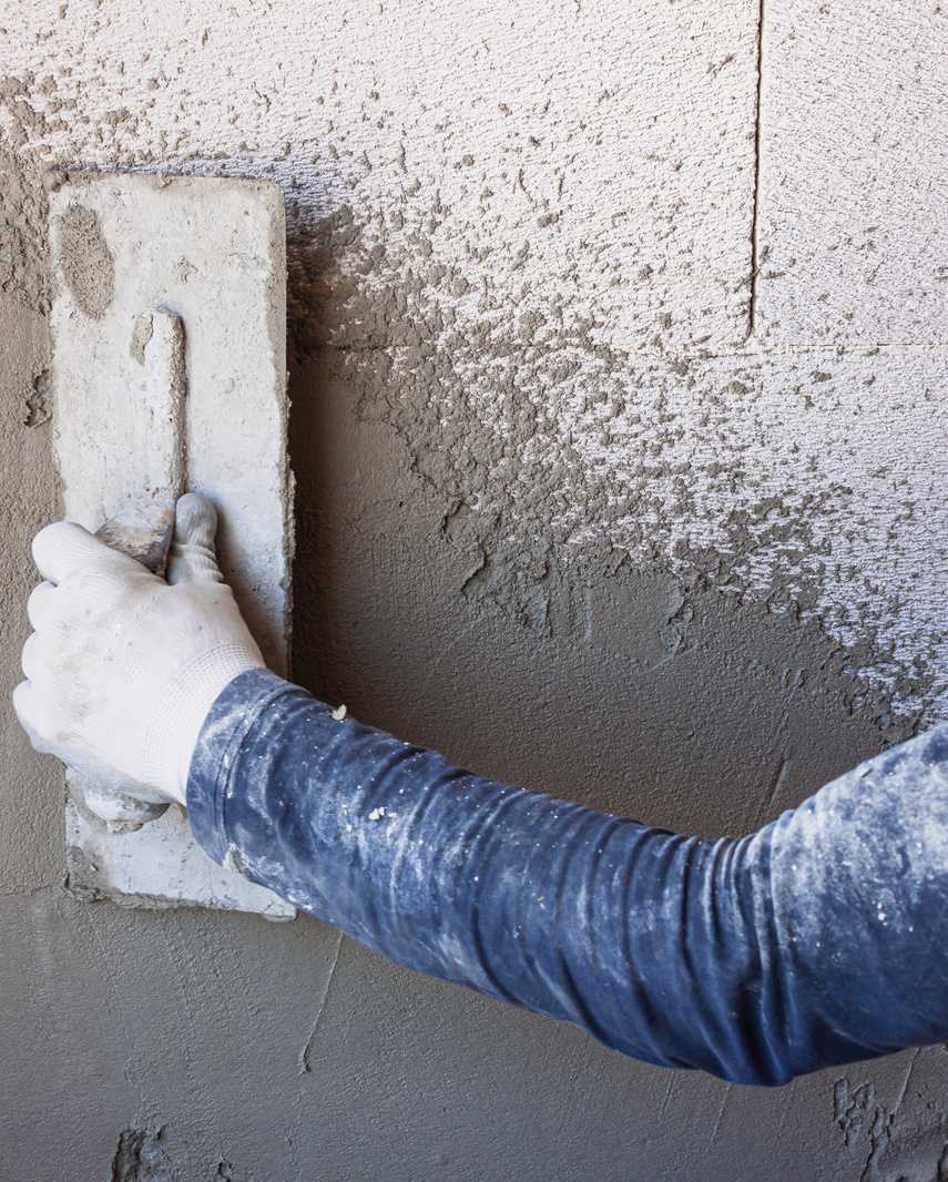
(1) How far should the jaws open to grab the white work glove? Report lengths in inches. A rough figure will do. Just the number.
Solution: 4
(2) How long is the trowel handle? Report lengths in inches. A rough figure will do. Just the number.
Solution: 8
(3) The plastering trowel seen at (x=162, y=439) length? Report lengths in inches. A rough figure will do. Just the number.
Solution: 12
